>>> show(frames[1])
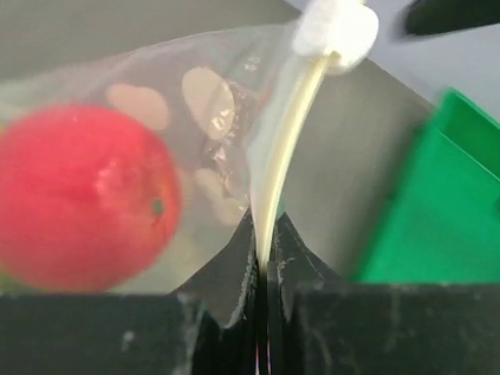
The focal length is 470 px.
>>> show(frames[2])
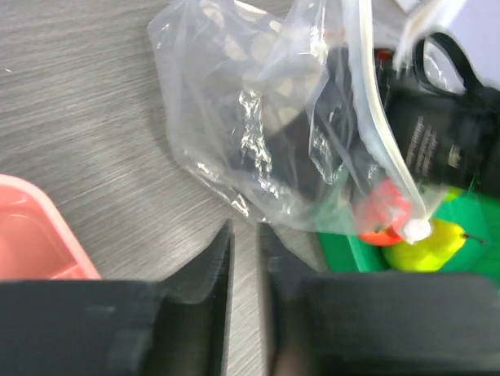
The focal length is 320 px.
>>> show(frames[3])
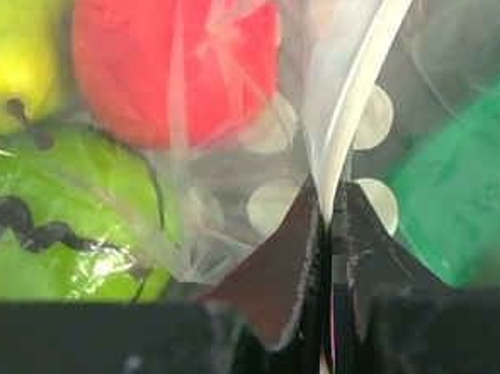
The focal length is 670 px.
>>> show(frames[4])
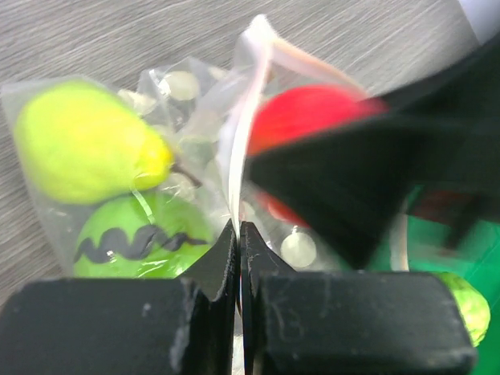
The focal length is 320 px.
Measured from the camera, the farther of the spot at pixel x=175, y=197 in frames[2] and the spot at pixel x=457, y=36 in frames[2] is the spot at pixel x=457, y=36 in frames[2].
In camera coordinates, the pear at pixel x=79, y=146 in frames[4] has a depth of 188 mm.
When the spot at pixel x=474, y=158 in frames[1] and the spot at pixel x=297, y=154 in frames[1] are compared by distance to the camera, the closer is the spot at pixel x=297, y=154 in frames[1].
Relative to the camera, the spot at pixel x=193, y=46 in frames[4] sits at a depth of 269 mm.
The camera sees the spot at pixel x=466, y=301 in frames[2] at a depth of 33 mm.
